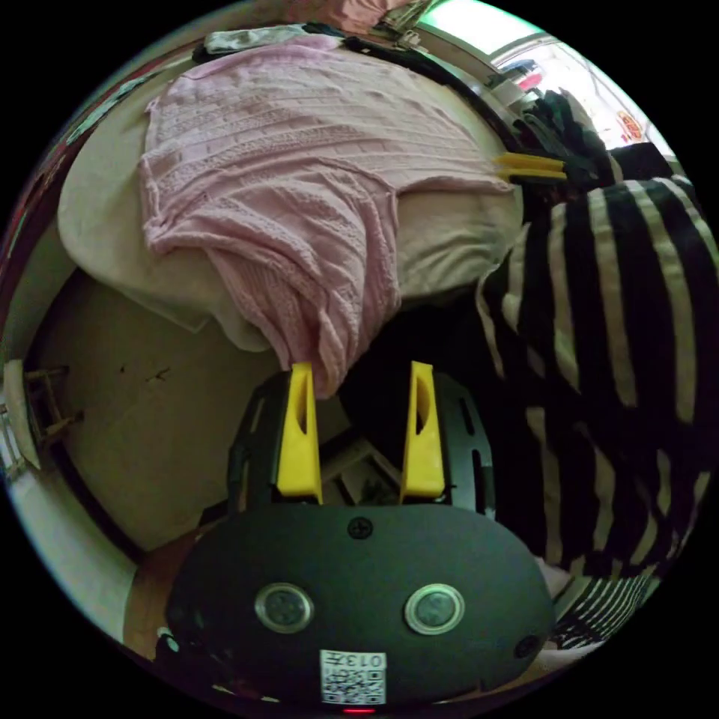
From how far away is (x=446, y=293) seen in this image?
0.900ft
